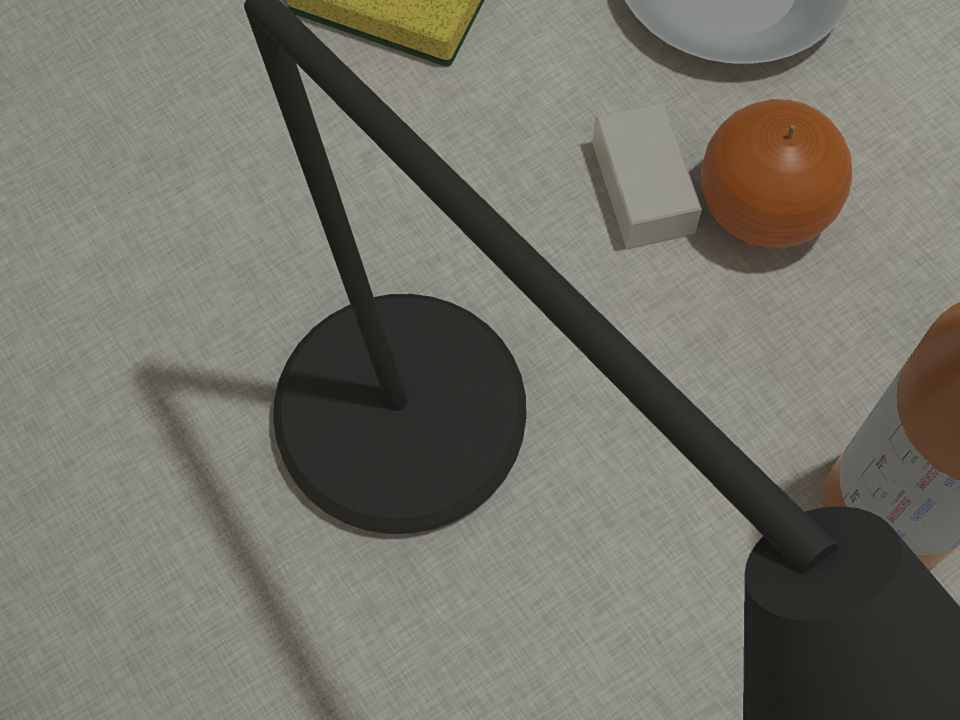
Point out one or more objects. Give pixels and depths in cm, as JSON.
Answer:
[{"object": "block", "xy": [646, 175], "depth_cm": 79.9}]

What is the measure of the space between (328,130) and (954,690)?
59.0cm

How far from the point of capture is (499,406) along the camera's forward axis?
75.7 centimetres

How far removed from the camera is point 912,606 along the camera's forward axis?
0.340 metres

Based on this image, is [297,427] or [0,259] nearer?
[297,427]

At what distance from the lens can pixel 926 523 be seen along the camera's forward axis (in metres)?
0.655

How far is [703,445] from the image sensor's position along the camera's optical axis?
37.0 centimetres

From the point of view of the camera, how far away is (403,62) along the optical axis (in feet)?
2.849

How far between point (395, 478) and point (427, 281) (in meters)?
0.129

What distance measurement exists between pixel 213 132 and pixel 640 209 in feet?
0.879

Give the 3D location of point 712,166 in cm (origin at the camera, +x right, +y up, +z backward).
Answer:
(13.0, 10.8, -77.3)

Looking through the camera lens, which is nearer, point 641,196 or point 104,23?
point 641,196

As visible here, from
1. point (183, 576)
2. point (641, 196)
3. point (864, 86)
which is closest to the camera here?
point (183, 576)

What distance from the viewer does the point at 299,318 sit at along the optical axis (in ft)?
2.621

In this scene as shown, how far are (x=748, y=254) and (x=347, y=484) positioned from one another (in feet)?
0.894

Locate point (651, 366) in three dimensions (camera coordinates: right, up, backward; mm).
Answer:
(48, -2, -388)

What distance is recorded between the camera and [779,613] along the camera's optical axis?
343 mm

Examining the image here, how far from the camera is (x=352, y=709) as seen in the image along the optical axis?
2.333ft
